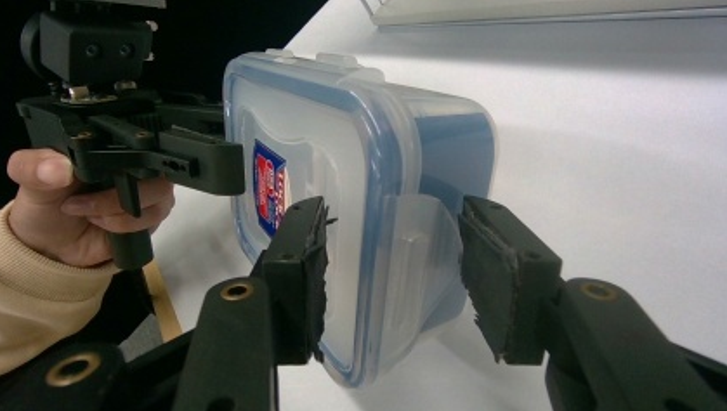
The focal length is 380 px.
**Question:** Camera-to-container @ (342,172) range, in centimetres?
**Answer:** about 9.4 centimeters

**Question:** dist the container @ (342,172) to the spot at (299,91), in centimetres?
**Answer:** about 3.7 centimeters

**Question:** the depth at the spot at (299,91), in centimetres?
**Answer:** about 11.5 centimeters

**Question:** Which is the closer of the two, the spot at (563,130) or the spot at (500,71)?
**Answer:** the spot at (563,130)

